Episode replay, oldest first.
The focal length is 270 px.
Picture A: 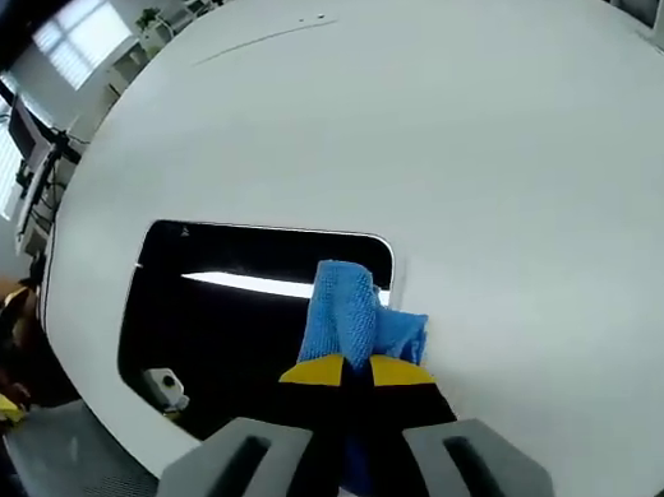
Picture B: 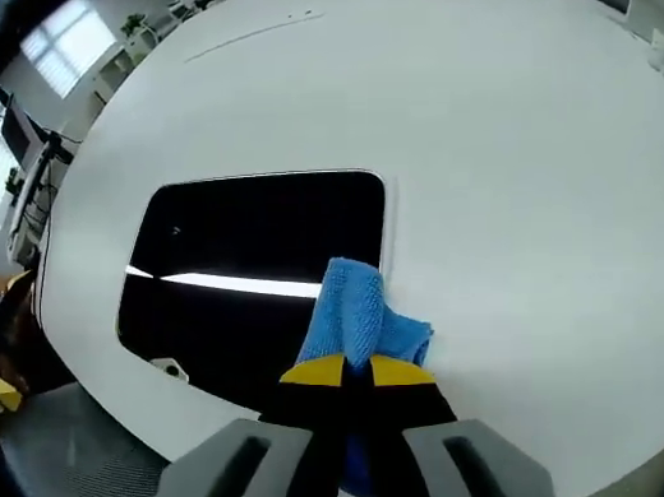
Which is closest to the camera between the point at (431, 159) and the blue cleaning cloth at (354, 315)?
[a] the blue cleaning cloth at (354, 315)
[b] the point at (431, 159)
a
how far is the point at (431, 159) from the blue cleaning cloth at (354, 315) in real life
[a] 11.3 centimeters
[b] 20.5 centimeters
a
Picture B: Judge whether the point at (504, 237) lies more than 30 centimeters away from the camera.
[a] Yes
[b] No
b
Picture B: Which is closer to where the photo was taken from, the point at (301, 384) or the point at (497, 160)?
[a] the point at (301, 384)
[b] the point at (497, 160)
a
